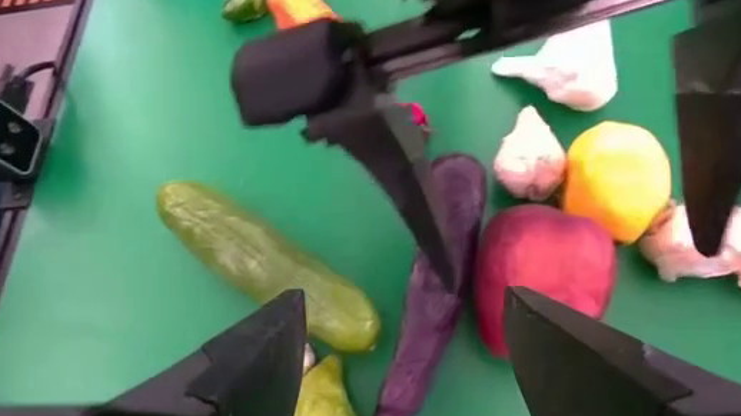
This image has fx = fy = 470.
To line the gripper up with the lemon at x=620, y=179, it needs to move 12.4 cm to the right.
The lateral move that lines the hand up with the garlic bulb at x=531, y=160 is 8.9 cm to the right.
Projected onto the approach axis, the distance from the fingertips to the garlic bulb at x=531, y=160 comes to 16.1 cm.
